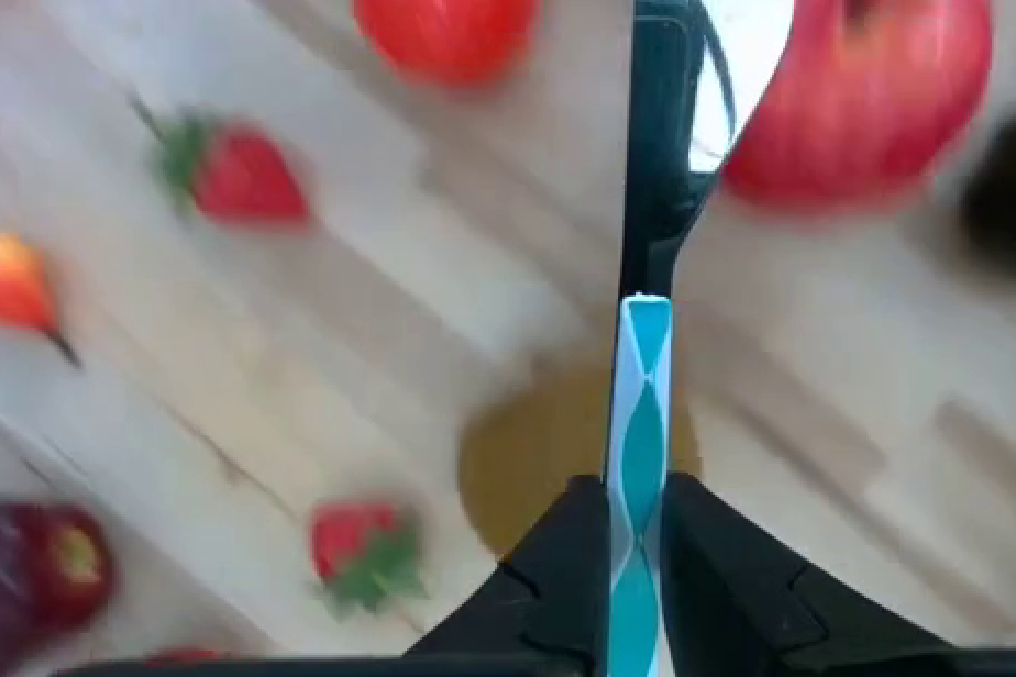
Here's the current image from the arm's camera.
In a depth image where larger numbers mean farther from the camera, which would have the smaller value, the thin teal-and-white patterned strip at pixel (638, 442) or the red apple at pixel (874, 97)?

the thin teal-and-white patterned strip

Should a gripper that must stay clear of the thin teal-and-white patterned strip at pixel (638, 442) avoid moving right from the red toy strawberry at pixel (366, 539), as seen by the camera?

yes

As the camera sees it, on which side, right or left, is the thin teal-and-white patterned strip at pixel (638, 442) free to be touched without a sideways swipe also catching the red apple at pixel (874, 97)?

left

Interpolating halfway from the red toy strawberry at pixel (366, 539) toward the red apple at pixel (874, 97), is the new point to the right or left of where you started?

right

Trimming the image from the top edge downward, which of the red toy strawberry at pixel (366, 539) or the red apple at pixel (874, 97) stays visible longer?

the red toy strawberry

